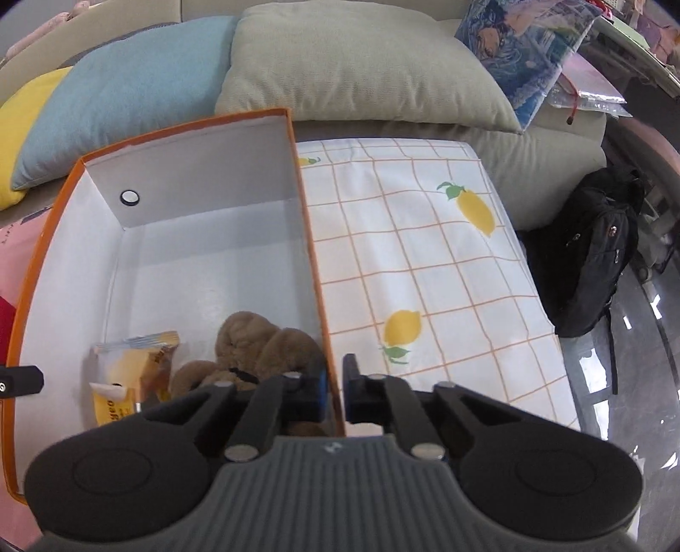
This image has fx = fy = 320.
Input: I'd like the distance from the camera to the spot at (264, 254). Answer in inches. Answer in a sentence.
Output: Relative to the camera, the spot at (264, 254) sits at a depth of 11.7 inches.
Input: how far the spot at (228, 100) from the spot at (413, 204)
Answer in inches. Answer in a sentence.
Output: Measured in 3D, the distance from the spot at (228, 100) to the spot at (413, 204) is 10.5 inches.
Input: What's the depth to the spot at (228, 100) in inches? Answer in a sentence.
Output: Looking through the camera, the spot at (228, 100) is about 13.4 inches away.
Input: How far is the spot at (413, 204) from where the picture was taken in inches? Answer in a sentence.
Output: The distance between the lens and the spot at (413, 204) is 13.3 inches.
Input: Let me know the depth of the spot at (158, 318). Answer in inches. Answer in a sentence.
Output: The camera sees the spot at (158, 318) at a depth of 10.3 inches.
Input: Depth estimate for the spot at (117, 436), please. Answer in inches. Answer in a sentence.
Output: The spot at (117, 436) appears at a camera distance of 2.0 inches.
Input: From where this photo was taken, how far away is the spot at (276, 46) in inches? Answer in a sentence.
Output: The spot at (276, 46) lies at roughly 13.4 inches from the camera.
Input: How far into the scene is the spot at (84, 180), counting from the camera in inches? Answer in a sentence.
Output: From where the picture was taken, the spot at (84, 180) is about 8.8 inches away.
